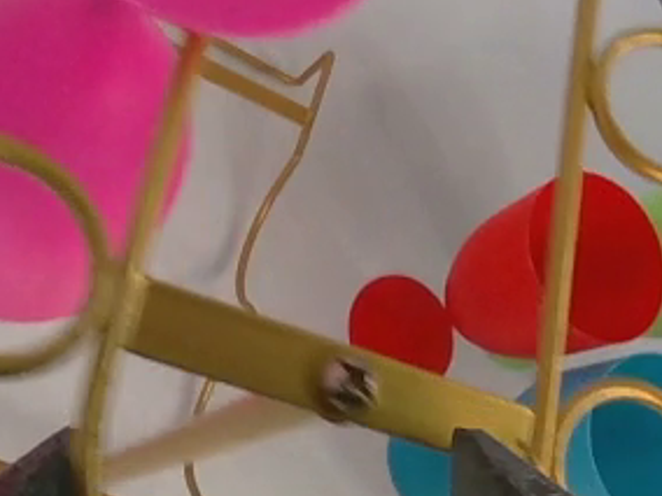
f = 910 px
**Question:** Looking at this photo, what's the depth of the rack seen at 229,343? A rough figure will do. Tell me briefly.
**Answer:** Estimated at 14 centimetres.

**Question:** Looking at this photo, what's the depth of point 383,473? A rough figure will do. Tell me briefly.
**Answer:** Estimated at 53 centimetres.

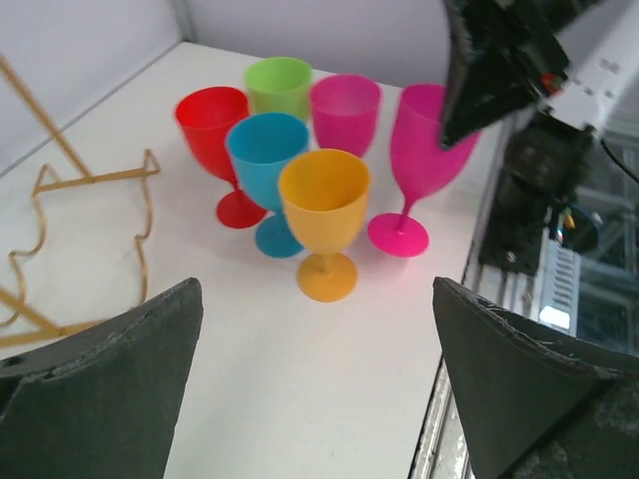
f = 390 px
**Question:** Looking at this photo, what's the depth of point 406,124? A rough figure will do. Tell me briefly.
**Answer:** Estimated at 34 centimetres.

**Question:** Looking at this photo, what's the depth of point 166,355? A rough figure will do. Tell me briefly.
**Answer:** Estimated at 11 centimetres.

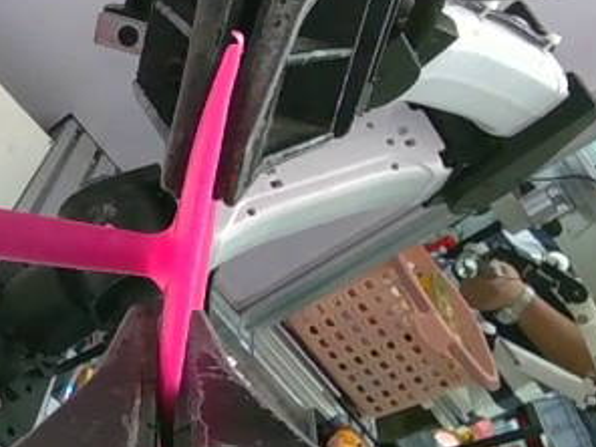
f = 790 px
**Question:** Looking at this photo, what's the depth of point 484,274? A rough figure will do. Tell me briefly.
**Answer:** Estimated at 146 centimetres.

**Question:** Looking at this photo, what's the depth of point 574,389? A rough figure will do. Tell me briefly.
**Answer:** Estimated at 160 centimetres.

